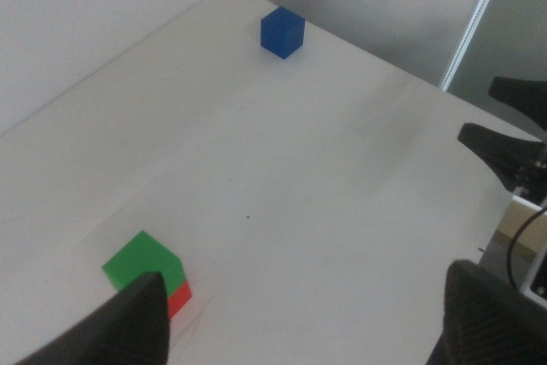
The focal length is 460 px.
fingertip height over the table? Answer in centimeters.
The tips are 39.7 centimetres up.

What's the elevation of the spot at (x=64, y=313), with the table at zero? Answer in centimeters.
Its height is 0.0 centimetres.

